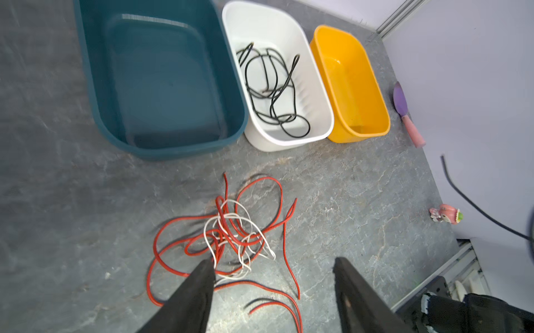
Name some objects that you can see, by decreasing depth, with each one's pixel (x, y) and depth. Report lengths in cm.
1. purple spoon: [400, 103]; 59.5 cm
2. pink flower figurine: [447, 213]; 47.3 cm
3. yellow plastic bin: [360, 113]; 47.1 cm
4. black cable: [247, 55]; 34.1 cm
5. white plastic bin: [245, 22]; 34.1 cm
6. dark teal plastic bin: [163, 83]; 28.1 cm
7. red cable: [222, 232]; 25.9 cm

